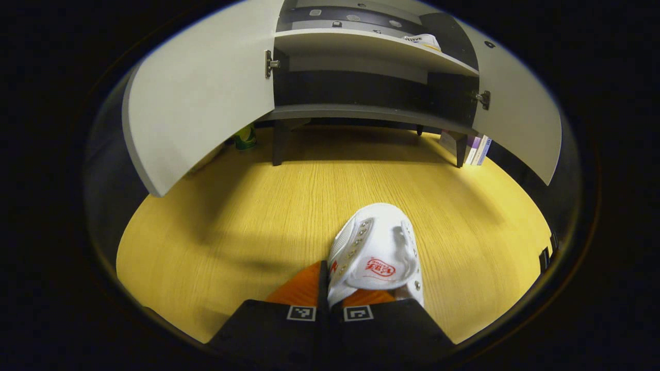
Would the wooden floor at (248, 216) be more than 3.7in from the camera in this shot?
yes
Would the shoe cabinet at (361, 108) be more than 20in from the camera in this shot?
no
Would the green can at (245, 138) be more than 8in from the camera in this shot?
yes
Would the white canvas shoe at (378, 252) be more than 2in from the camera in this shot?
yes
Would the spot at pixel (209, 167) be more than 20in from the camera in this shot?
no
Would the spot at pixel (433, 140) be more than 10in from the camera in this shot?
yes
